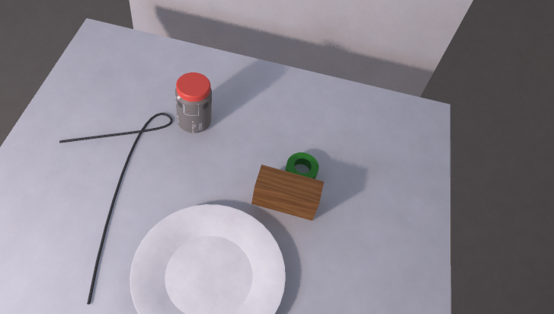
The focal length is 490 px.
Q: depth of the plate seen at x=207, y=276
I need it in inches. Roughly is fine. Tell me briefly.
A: About 30 inches from the camera.
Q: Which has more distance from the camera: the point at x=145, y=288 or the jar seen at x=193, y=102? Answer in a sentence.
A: The jar seen at x=193, y=102 is further away.
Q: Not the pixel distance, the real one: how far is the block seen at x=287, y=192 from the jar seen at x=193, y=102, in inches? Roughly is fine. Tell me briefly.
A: 9 inches or so.
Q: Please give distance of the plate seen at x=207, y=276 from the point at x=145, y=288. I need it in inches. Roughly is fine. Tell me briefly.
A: Estimated: 4 inches.
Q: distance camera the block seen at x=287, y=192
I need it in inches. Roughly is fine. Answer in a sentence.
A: It's about 31 inches away.
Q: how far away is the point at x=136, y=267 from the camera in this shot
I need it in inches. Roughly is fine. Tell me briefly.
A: Looks like 29 inches.
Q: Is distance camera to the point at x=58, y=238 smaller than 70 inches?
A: yes
